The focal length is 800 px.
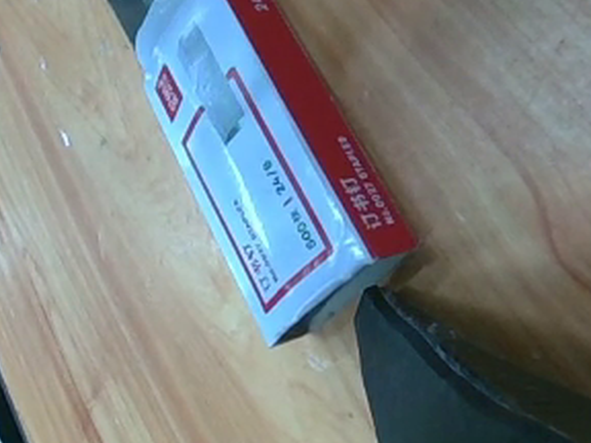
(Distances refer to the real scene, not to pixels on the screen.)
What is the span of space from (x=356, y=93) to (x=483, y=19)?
0.098ft

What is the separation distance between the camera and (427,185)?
0.142 metres

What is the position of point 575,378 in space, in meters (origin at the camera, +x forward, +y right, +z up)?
(0.127, 0.042, -0.024)

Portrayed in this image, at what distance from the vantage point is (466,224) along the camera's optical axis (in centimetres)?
13.7

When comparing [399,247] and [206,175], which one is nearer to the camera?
[399,247]

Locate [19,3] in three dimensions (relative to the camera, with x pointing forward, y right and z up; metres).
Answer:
(0.256, -0.092, 0.073)

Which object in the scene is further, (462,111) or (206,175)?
(206,175)

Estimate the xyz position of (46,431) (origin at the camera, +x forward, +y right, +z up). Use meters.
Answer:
(0.301, -0.097, -0.082)

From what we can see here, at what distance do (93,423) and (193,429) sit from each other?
0.066m

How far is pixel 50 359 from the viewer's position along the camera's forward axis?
0.287m

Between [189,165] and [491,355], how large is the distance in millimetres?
83

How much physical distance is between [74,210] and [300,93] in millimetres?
122

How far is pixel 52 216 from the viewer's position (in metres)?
0.264

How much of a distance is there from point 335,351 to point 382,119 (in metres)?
0.050

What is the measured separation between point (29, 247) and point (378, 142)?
0.177 meters

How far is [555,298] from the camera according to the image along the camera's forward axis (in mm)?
127

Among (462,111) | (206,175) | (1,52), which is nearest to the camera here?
(462,111)

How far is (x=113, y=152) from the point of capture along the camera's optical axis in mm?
224

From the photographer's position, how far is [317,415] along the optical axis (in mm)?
175

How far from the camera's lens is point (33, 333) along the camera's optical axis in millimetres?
294

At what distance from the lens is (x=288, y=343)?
179 mm

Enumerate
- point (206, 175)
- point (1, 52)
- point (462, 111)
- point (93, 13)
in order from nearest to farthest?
point (462, 111) → point (206, 175) → point (93, 13) → point (1, 52)
